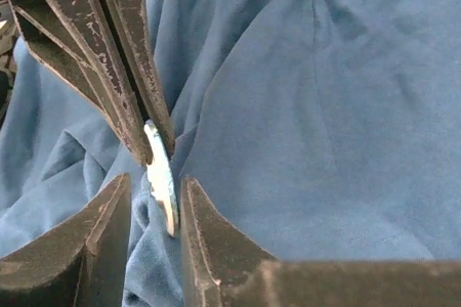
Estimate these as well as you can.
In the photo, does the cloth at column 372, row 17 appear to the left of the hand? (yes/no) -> no
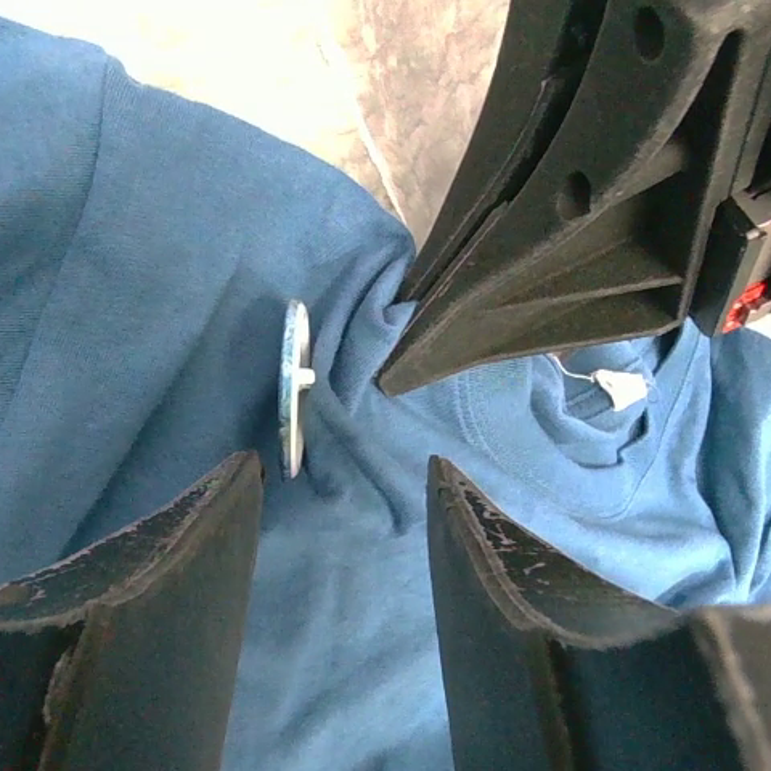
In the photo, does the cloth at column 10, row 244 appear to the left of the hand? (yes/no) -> yes
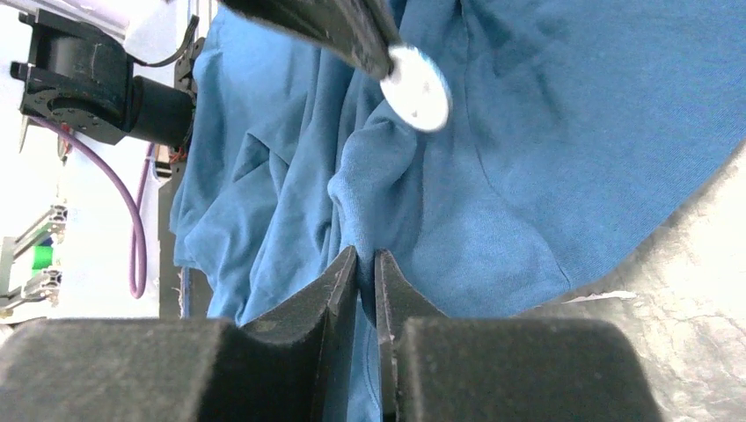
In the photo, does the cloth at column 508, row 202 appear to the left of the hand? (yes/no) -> no
